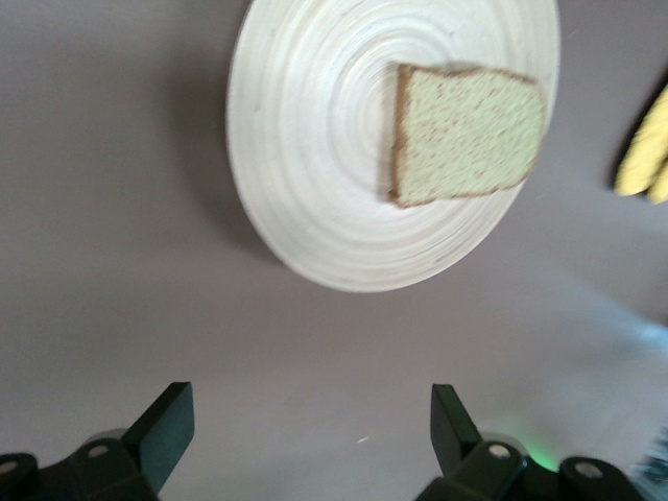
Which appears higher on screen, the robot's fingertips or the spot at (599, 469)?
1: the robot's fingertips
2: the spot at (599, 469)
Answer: 1
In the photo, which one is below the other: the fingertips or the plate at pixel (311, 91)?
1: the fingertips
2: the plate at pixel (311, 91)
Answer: 1
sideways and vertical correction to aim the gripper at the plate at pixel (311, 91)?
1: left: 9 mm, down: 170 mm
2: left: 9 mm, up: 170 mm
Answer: 2
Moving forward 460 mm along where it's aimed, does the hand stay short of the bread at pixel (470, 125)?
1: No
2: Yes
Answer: 1
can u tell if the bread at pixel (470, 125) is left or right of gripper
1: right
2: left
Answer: 1
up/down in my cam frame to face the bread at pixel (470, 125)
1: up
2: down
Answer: 1
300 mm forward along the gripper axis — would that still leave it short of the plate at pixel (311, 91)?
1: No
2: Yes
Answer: 1
